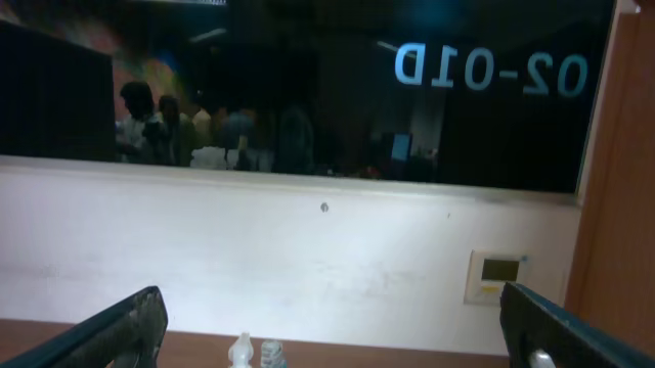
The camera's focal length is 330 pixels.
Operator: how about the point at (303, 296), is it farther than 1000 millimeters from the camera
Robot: no
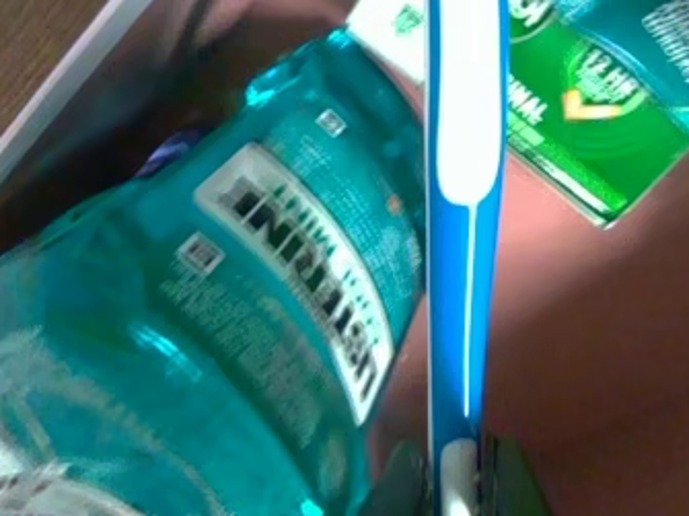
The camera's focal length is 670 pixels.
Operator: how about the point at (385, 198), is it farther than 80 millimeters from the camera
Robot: yes
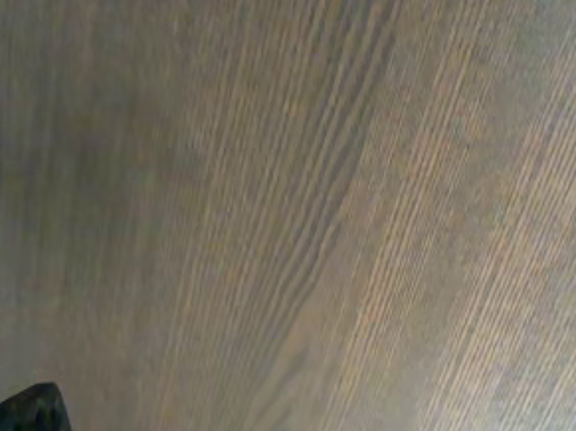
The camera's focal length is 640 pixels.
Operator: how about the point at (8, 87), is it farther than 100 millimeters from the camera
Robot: yes
